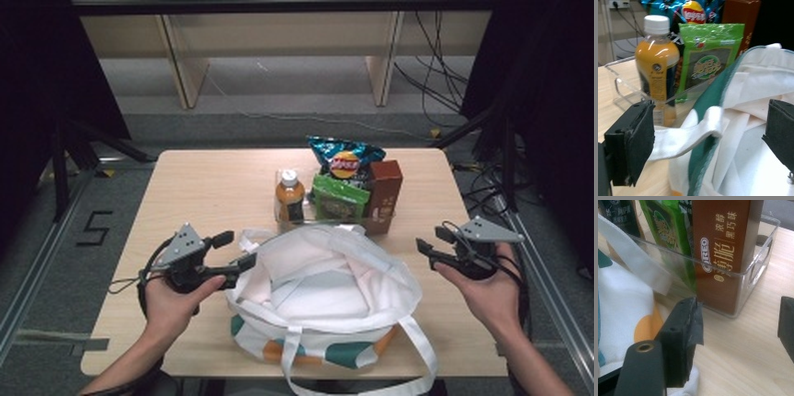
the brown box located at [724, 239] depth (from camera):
18.7 centimeters
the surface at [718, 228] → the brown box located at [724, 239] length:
1.1 centimeters
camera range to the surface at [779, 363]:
21.9 centimeters
